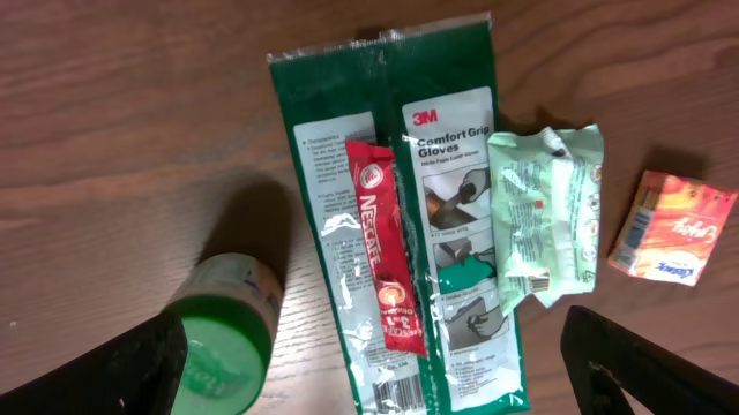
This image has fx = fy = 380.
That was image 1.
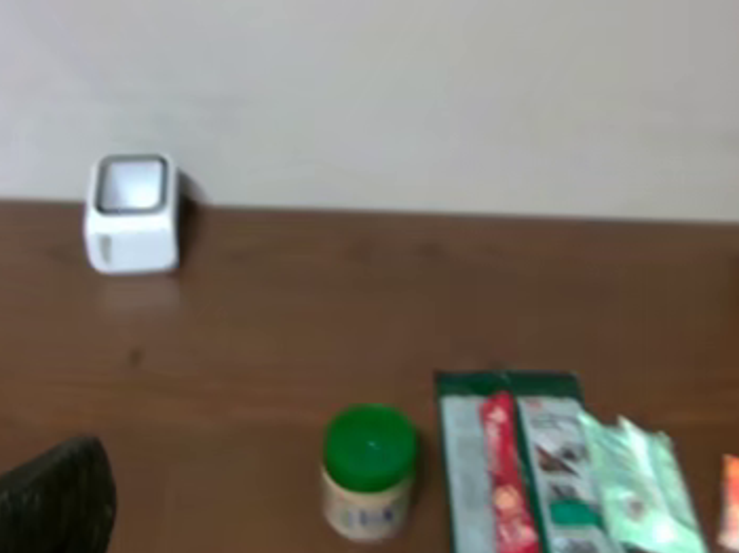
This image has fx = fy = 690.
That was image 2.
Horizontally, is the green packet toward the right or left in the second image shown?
right
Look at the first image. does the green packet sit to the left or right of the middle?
right
